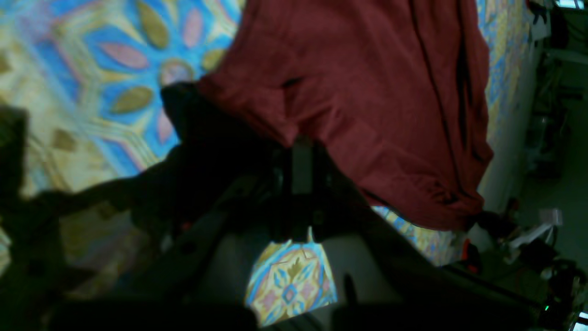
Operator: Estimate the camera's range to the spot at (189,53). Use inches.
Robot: about 4.7 inches
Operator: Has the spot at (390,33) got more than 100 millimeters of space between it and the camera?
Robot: yes
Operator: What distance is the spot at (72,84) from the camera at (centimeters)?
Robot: about 9.4 centimeters
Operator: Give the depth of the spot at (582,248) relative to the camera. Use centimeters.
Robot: about 149.7 centimeters
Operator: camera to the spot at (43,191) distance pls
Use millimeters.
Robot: about 95 millimeters
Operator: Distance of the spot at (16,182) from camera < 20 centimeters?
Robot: yes
